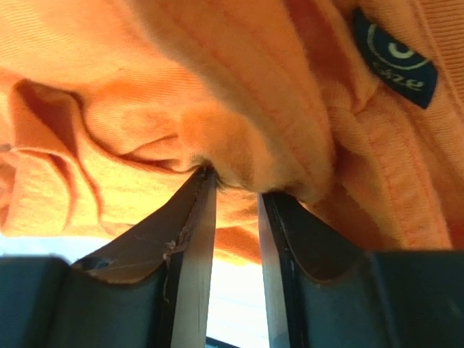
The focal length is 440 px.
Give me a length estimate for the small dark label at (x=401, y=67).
Around 2.0 centimetres
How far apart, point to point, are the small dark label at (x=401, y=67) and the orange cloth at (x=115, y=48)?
Around 6.5 centimetres
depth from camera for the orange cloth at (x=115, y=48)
Around 10.6 centimetres
